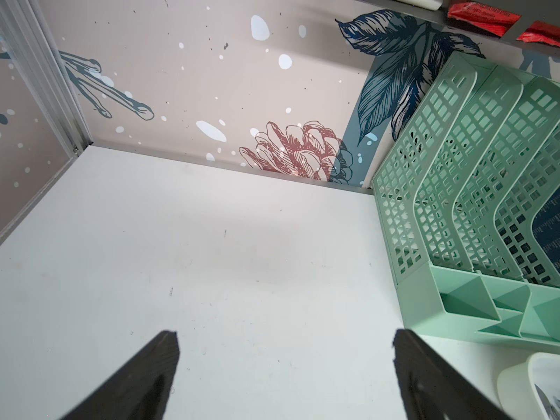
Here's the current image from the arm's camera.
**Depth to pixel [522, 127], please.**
Approximately 39.0 cm.

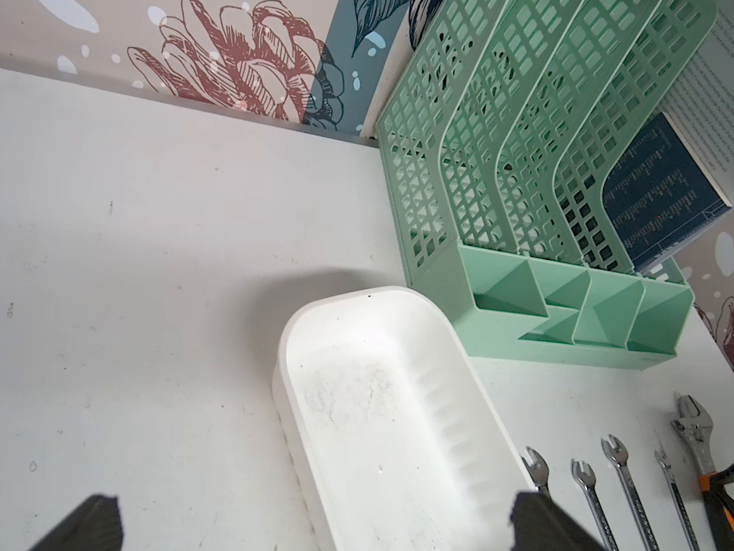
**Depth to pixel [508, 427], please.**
Approximately 44.2 cm.

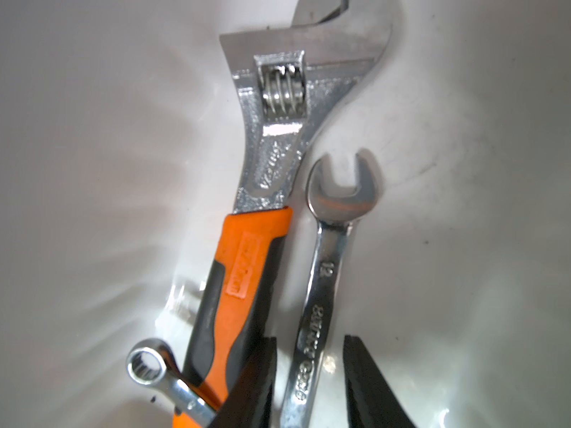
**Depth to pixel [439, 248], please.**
Approximately 9.0 cm.

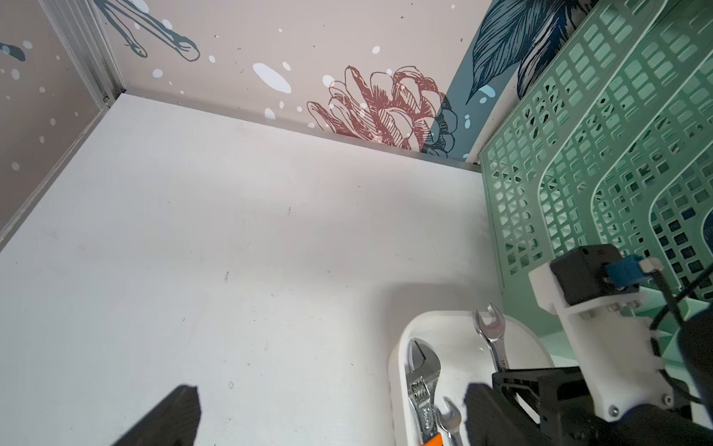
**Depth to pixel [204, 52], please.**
Approximately 44.4 cm.

